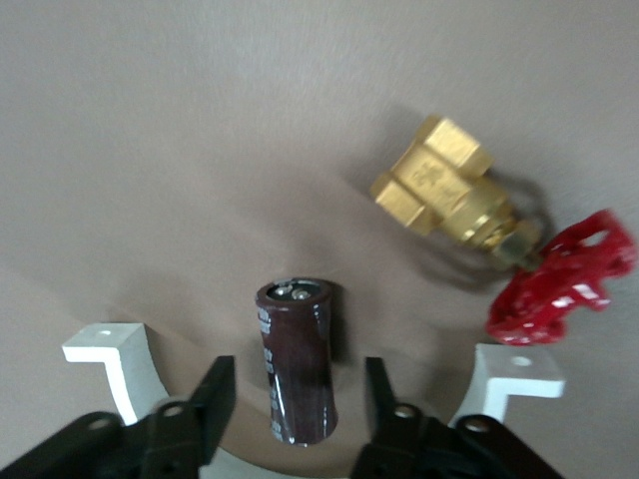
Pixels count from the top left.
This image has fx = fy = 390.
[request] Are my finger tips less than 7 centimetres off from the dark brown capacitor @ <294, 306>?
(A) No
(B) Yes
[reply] B
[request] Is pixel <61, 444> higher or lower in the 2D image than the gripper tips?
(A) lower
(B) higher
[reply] A
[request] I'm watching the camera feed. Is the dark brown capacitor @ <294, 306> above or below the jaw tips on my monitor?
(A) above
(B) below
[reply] A
